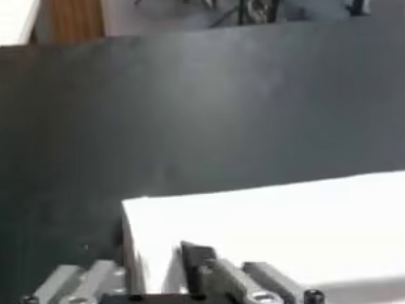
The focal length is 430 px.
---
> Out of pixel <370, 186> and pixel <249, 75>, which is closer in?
The closer one is pixel <370, 186>.
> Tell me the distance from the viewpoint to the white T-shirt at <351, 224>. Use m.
0.280 m or so.
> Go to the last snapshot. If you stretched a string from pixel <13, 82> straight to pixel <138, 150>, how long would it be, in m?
Close to 0.205 m.
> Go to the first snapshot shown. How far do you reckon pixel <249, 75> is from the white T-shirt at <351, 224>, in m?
Approximately 0.245 m.
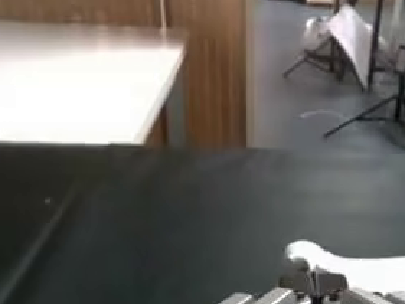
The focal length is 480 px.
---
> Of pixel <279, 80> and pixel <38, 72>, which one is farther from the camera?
My answer is pixel <279, 80>.
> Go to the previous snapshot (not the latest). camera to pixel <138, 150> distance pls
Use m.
Approximately 0.369 m.
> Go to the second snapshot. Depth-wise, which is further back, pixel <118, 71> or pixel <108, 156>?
Pixel <118, 71> lies farther out.
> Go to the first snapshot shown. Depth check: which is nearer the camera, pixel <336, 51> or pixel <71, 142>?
It's pixel <71, 142>.
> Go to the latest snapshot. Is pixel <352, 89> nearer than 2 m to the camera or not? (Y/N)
N.
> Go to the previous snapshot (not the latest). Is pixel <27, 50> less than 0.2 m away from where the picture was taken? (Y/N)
N.
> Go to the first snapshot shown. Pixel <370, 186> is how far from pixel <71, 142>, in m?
Approximately 0.242 m.
